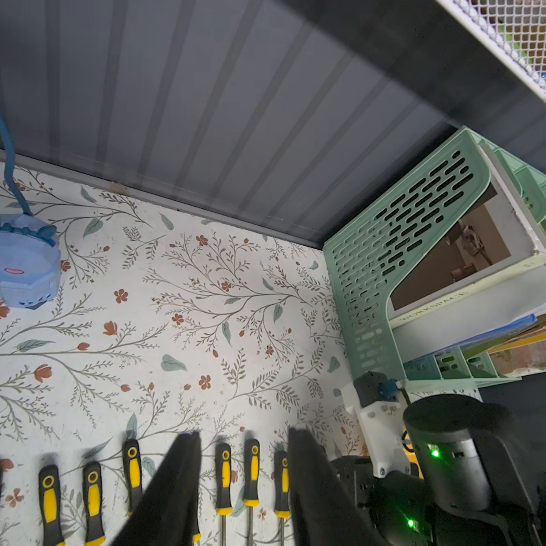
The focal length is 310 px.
Input: Would a 620 mm advance of the TCP along its approach vector fall short of the green organiser at (375, 251)? Return a boolean.
Output: false
Input: I need to center on the green organiser at (375, 251). Shift left or right?
Output: right
